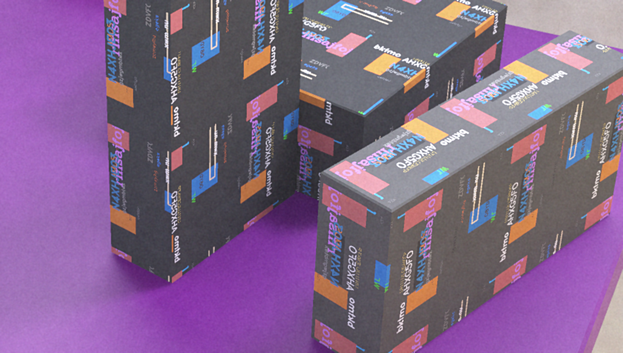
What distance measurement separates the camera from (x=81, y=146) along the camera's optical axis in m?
0.87

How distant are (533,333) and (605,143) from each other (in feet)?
0.34

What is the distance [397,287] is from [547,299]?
0.10 metres

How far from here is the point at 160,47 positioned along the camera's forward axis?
2.321 feet

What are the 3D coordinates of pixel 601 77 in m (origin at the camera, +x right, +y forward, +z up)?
(0.134, 0.770, 0.046)

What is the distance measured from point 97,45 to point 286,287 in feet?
0.80

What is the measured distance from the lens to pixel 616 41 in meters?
1.02

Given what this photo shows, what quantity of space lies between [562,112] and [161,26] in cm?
18.7

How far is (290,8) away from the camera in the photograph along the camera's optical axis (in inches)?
30.33

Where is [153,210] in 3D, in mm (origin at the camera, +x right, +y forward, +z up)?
(-72, 759, -16)

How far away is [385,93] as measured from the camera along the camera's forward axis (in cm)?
80.9

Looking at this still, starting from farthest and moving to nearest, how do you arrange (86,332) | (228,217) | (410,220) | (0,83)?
(0,83)
(228,217)
(86,332)
(410,220)

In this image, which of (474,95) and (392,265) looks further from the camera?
(474,95)

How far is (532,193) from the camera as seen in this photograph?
762mm

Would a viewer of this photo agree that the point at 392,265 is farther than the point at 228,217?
No

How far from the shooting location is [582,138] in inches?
30.63

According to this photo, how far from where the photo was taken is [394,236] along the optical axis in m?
0.69

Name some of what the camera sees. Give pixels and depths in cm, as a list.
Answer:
- box [466, 198]: 71.8 cm
